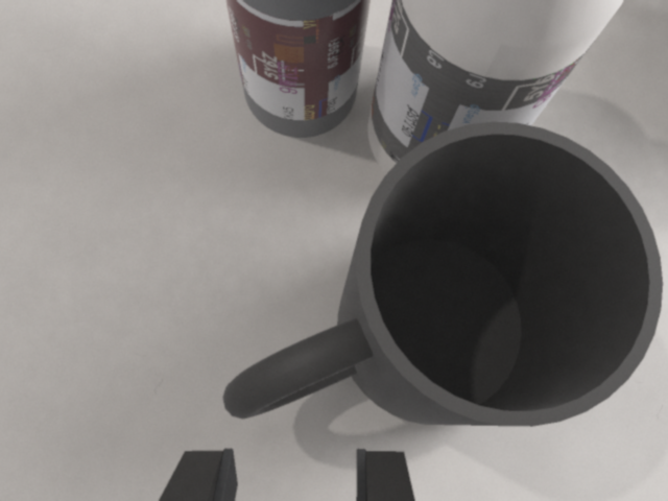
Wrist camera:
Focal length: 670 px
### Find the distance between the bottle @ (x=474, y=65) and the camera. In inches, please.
around 6.1 inches

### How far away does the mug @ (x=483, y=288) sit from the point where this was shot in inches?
around 9.1 inches

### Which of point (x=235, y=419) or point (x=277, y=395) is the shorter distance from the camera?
point (x=277, y=395)

